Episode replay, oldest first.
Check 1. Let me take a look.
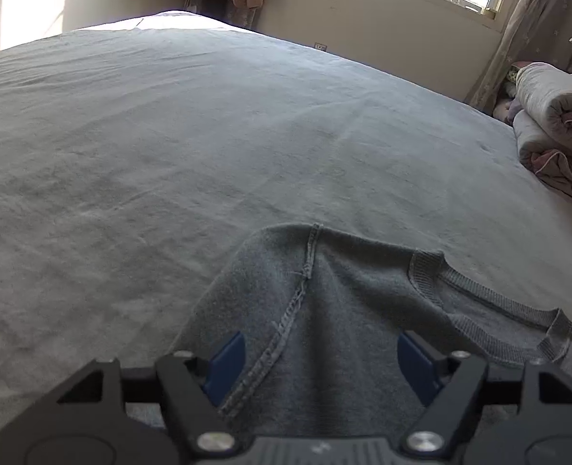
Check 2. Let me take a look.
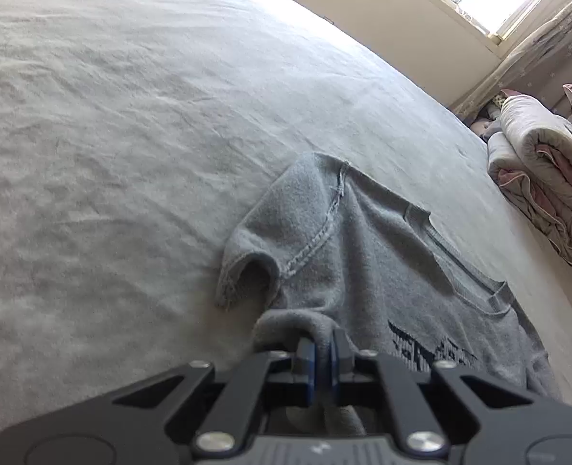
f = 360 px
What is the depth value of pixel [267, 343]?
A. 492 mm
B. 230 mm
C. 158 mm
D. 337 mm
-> C. 158 mm
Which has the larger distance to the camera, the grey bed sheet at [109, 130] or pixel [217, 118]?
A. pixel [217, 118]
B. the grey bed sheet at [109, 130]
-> A. pixel [217, 118]
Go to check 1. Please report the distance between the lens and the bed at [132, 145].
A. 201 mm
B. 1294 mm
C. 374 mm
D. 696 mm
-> C. 374 mm
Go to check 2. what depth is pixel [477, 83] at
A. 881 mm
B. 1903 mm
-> B. 1903 mm
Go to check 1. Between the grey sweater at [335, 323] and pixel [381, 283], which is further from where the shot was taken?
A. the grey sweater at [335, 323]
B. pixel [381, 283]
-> B. pixel [381, 283]
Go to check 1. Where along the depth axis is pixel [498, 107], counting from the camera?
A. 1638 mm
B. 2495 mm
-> A. 1638 mm
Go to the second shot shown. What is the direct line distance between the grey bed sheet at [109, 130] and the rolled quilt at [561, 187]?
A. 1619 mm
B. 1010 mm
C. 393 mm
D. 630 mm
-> B. 1010 mm
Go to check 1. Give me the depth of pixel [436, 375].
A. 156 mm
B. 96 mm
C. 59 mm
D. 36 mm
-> B. 96 mm
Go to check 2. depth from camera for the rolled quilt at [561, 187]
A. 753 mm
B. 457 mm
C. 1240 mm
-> A. 753 mm
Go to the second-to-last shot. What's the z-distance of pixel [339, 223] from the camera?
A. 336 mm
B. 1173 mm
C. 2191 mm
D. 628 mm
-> A. 336 mm
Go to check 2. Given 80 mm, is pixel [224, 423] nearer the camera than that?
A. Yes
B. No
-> A. Yes
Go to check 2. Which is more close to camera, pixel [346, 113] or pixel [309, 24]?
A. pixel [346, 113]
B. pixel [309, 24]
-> A. pixel [346, 113]
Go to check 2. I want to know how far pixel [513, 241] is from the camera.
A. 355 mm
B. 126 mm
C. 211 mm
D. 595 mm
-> D. 595 mm
